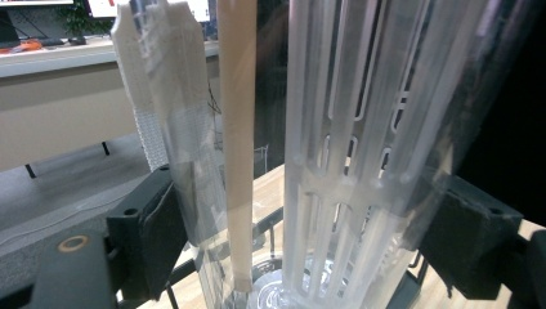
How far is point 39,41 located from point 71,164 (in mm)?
896

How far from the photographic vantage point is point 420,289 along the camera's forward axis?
0.846 ft

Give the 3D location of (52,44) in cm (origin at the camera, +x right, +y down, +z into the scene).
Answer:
(-98.6, -49.2, 123.6)

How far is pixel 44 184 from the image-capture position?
64.03 inches

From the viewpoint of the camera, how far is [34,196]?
5.015 feet

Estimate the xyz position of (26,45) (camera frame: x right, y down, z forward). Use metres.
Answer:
(-1.021, -0.451, 1.149)

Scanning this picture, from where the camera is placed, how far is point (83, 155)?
1.932m

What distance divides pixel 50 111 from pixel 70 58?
0.244 m

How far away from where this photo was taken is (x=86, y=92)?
122.9 cm

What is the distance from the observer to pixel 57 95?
1165mm

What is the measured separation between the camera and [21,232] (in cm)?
128.6

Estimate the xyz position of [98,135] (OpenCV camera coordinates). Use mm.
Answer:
(-841, -91, 1338)

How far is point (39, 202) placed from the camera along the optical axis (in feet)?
4.838

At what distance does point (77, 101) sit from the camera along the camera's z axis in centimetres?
122.2
